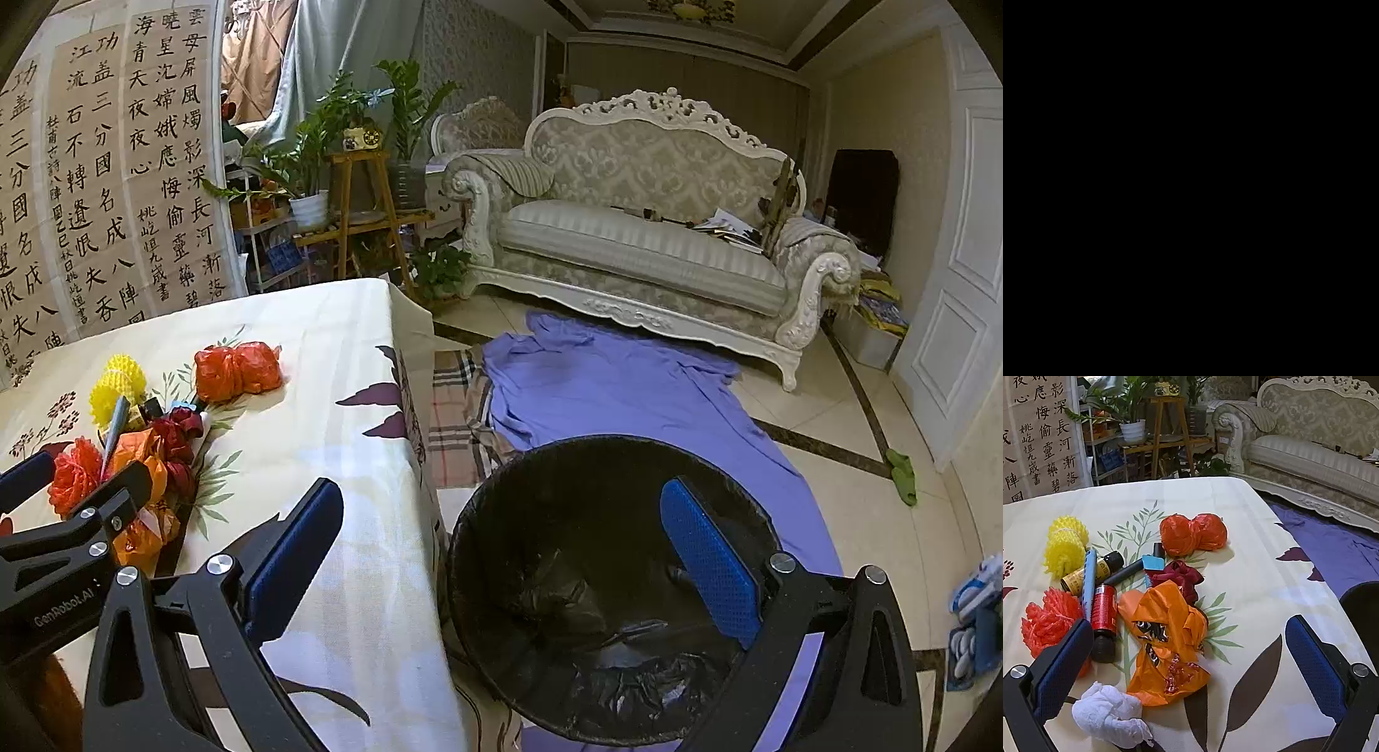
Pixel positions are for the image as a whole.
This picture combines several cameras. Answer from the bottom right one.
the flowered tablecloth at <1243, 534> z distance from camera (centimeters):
31
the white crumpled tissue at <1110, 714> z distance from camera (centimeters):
11
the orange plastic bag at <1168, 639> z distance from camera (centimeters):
15
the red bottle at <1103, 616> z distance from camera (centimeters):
18
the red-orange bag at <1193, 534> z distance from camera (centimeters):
26
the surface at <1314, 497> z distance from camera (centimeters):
143
